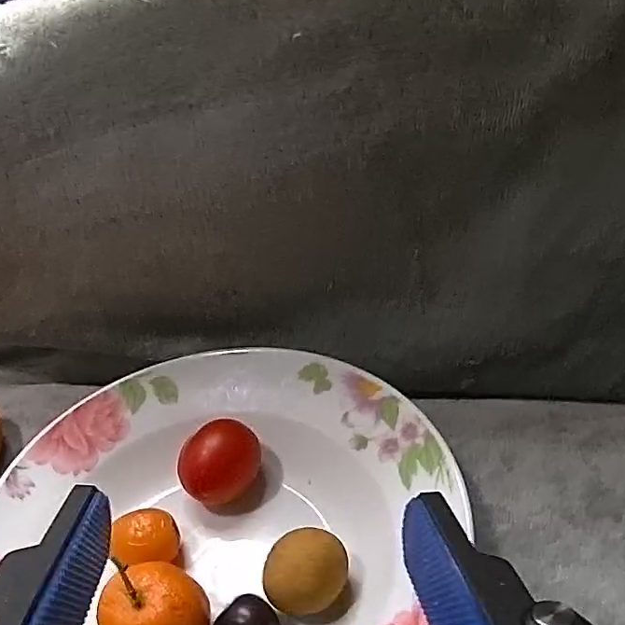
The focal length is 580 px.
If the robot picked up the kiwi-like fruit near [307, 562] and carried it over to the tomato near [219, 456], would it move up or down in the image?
up
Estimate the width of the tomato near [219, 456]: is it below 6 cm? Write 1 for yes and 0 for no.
1
